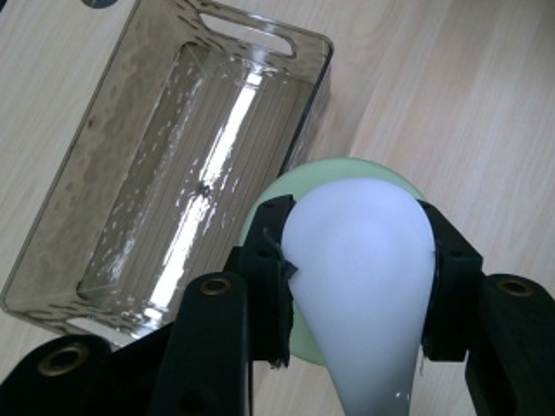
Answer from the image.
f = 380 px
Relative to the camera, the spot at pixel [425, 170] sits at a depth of 0.320 metres.
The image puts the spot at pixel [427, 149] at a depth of 0.322 metres.
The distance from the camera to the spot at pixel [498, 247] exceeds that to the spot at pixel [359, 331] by 0.225 metres.
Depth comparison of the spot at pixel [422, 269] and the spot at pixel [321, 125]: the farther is the spot at pixel [321, 125].
